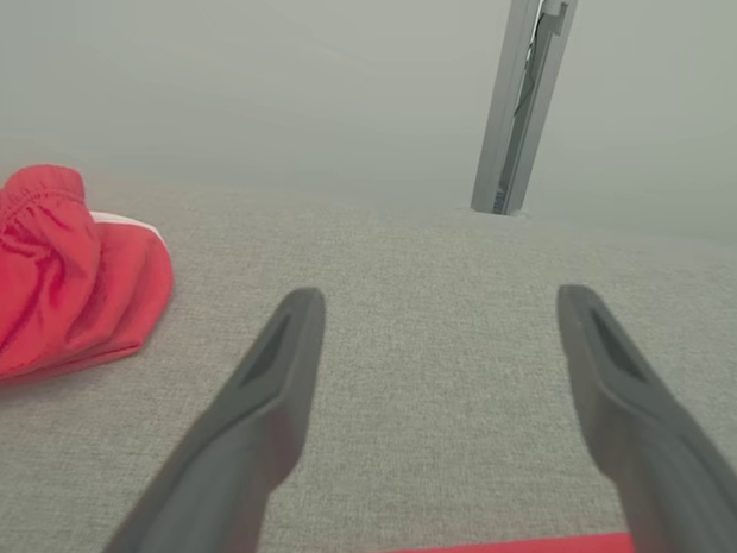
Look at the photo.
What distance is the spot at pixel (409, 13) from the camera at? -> Looks like 621 mm.
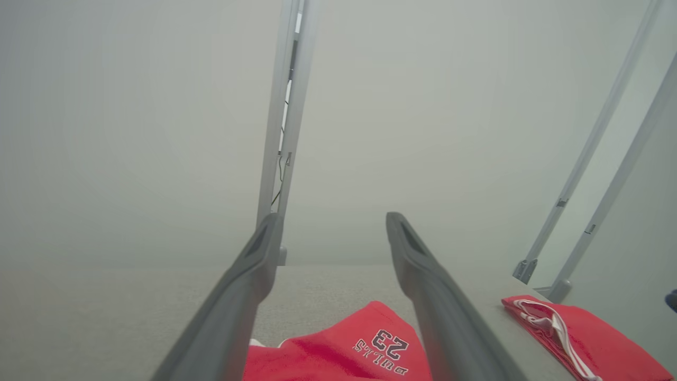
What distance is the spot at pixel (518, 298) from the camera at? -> Looks like 420 mm.
